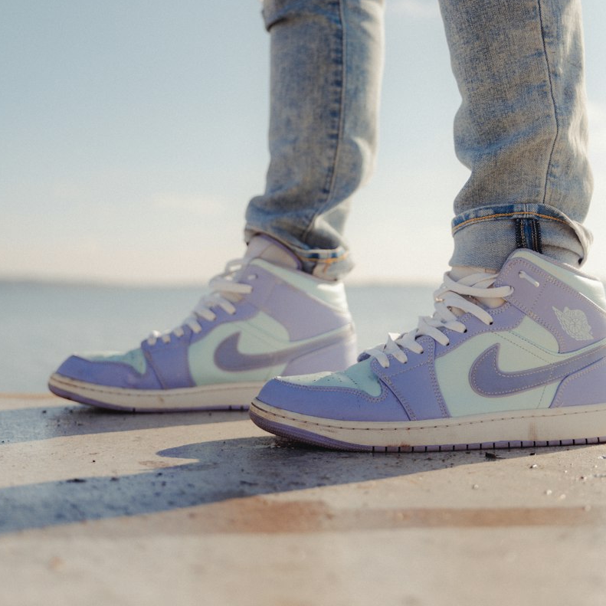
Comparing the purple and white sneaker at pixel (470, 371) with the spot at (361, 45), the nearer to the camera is the purple and white sneaker at pixel (470, 371).
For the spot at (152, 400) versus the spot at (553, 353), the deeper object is the spot at (152, 400).
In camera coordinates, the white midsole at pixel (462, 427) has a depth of 78.2 cm.
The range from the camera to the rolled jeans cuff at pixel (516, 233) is 80.7 cm.
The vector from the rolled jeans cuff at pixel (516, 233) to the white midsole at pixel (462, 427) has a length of 15.8 cm.
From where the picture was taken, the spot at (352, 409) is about 76.9 cm away.
